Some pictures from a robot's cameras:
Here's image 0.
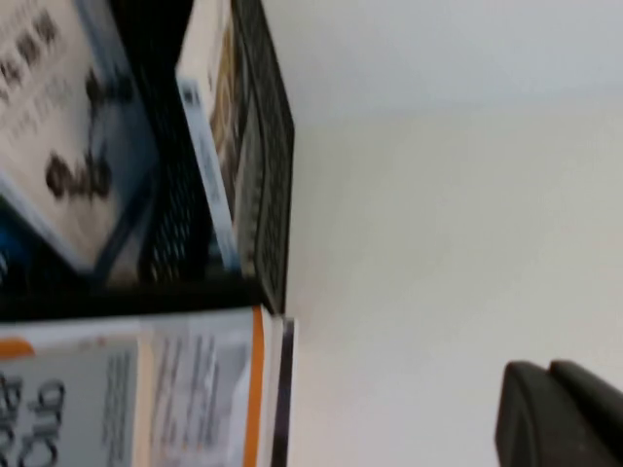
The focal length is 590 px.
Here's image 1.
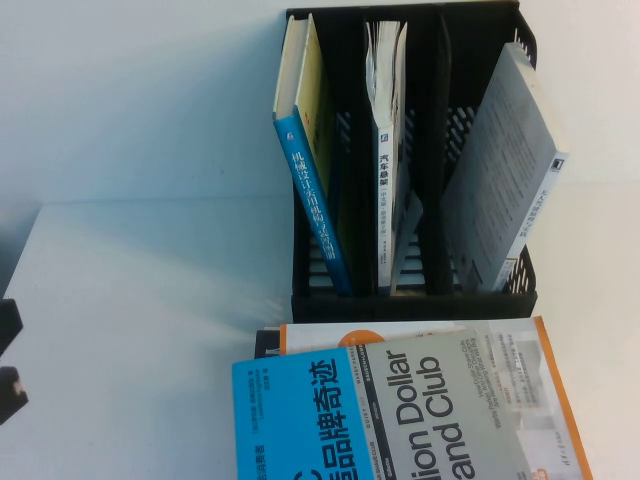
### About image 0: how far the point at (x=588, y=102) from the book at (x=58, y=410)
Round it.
54 centimeters

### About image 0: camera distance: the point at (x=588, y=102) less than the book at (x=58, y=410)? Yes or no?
No

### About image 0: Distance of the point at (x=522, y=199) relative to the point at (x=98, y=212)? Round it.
36 centimeters

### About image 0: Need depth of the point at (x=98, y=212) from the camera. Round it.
49 centimeters

